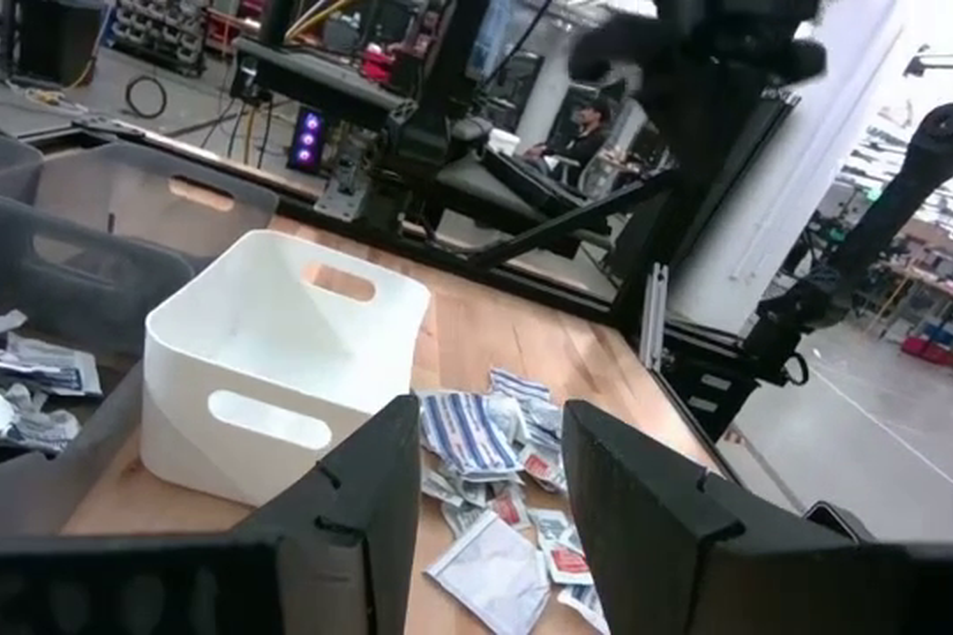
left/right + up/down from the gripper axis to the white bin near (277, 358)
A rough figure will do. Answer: left 14 cm; down 12 cm
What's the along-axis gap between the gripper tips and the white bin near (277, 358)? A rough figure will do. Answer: 31 cm
